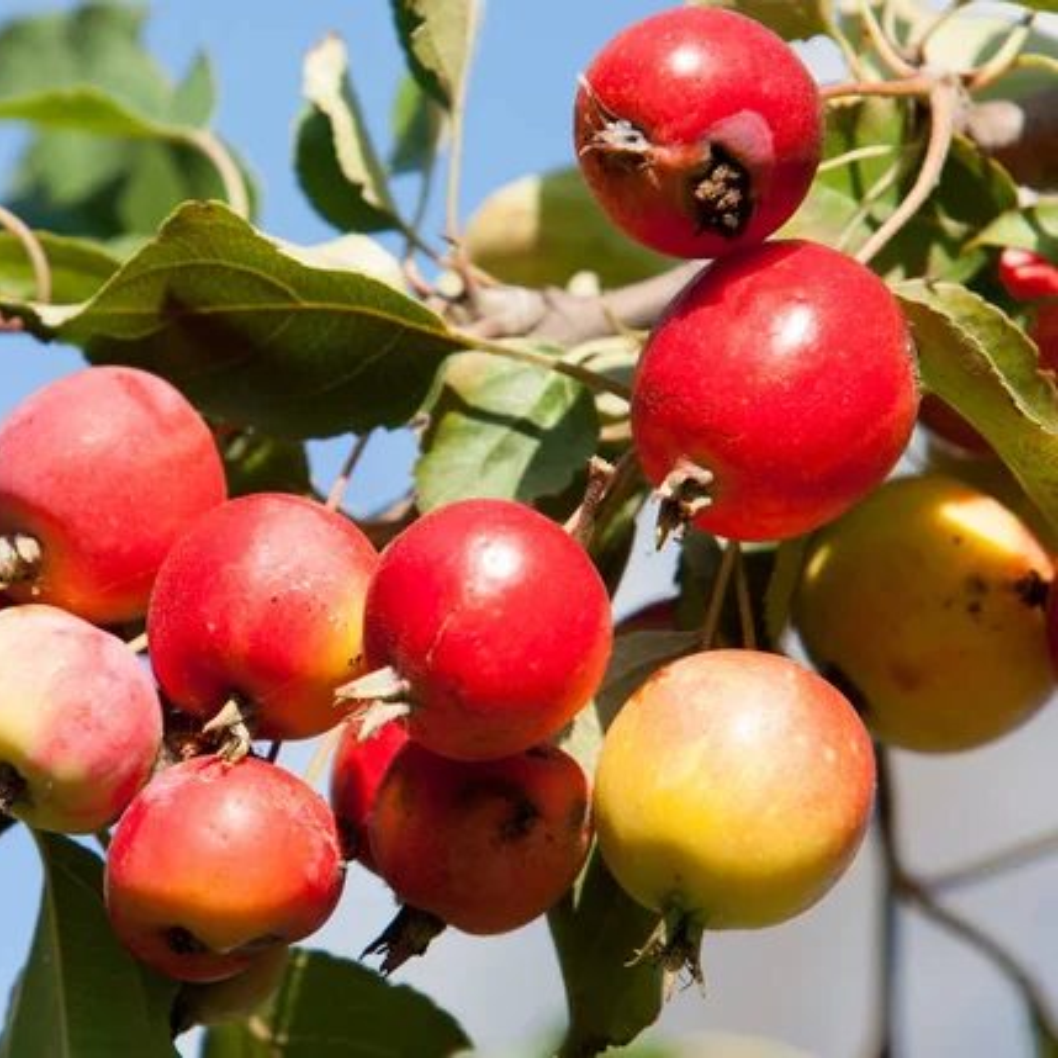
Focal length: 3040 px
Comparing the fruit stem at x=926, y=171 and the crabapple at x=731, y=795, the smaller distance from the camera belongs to the crabapple.
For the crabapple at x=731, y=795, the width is 3 cm.
